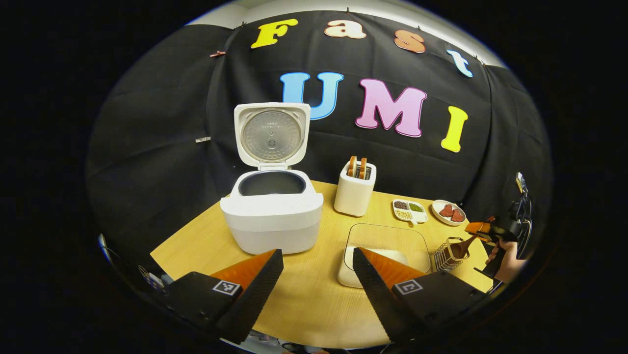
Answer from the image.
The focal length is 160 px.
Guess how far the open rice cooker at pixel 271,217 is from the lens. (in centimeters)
27.6 cm

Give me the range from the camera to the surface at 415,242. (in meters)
0.399 m

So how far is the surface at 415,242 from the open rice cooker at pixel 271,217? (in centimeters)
45.8 cm

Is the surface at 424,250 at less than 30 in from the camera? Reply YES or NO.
YES

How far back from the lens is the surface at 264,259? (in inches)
4.7 in

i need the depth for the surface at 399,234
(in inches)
17.6 in

